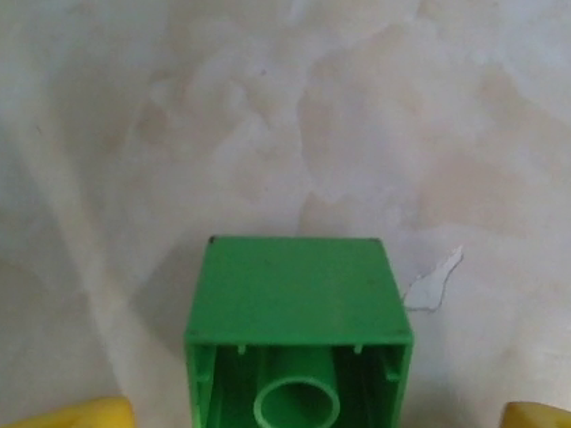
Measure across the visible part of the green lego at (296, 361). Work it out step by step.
Real size ≈ 3.1 cm
Edges: (186, 361), (409, 361)
Apparent size = 409 − 186 = 223 px
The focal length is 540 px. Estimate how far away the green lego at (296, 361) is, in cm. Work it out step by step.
Distance from the camera = focal length × real size ÷ apparent size = 540 × 3.1 ÷ 223 = 7.5 cm
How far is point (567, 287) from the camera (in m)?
0.110
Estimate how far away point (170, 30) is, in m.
0.121
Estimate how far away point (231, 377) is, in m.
0.090
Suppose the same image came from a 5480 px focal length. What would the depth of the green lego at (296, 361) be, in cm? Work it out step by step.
Distance from the camera = focal length × real size ÷ apparent size = 5480 × 3.1 ÷ 223 = 76.2 cm
